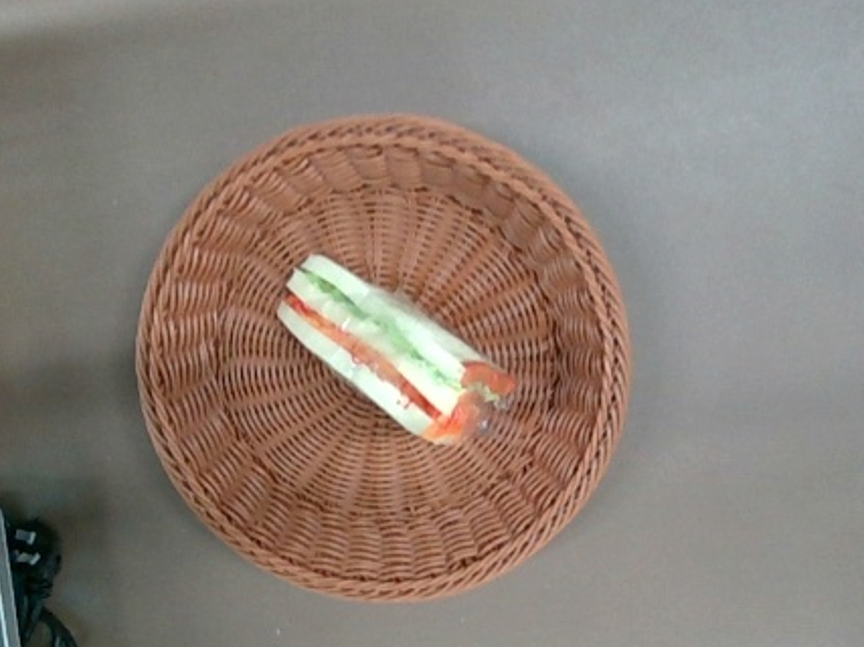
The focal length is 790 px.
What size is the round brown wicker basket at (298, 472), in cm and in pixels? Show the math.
Actual size: about 29.1 cm
Edges: (138, 357), (628, 357)
Size in the image = 628 - 138 = 490 px
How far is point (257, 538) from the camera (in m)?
0.506
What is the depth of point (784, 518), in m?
0.538
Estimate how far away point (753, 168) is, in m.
0.485
